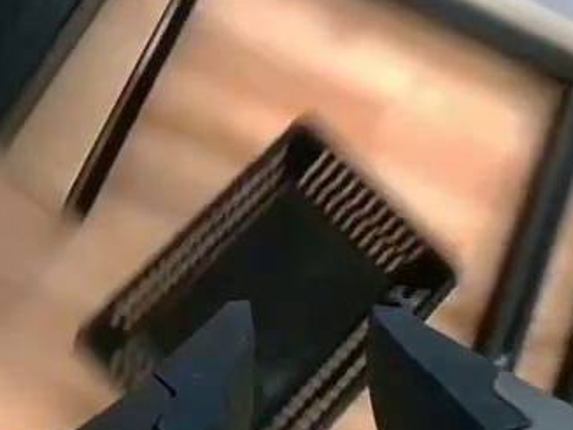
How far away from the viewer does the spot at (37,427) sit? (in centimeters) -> about 29.1 cm
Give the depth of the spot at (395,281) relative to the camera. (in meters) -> about 0.342 m
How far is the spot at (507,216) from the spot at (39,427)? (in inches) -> about 11.8 in
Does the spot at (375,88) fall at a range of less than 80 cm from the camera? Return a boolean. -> true
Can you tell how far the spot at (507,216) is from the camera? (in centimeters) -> about 36.2 cm
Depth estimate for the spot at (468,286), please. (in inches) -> about 13.8 in
